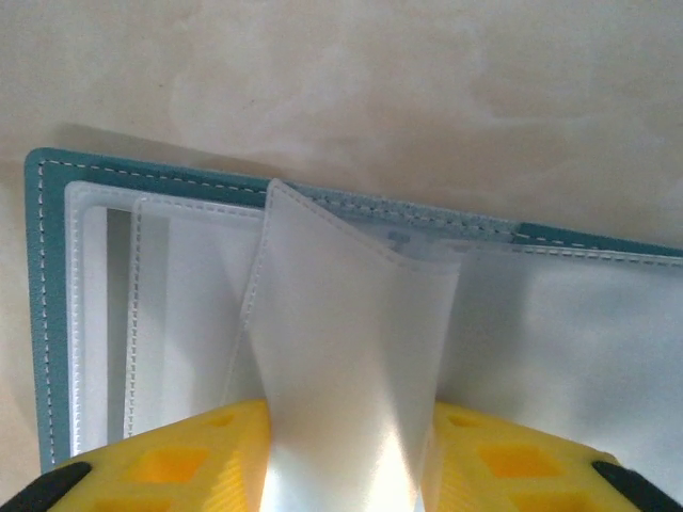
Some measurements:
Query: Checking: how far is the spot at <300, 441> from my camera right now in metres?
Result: 0.085 metres.
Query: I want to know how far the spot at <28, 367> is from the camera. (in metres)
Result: 0.112 metres.
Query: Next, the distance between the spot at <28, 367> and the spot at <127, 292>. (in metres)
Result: 0.048 metres.
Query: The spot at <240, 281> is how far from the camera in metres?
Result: 0.088 metres.
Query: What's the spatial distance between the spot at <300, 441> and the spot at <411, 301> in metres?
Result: 0.038 metres.
